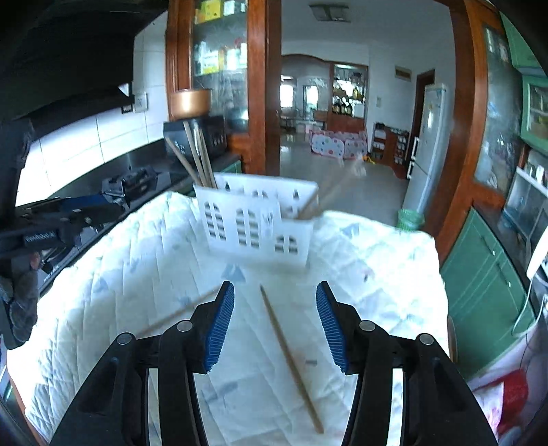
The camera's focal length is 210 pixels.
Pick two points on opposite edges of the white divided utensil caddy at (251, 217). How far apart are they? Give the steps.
Physical span ≈ 14.3 cm
Edge pixels: (247, 259), (257, 175)
Span in pixels = √((257 − 247)² + (259 − 175)²) = 85 px
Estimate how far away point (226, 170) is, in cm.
98.9
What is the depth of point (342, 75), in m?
3.54
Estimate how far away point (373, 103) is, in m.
3.25
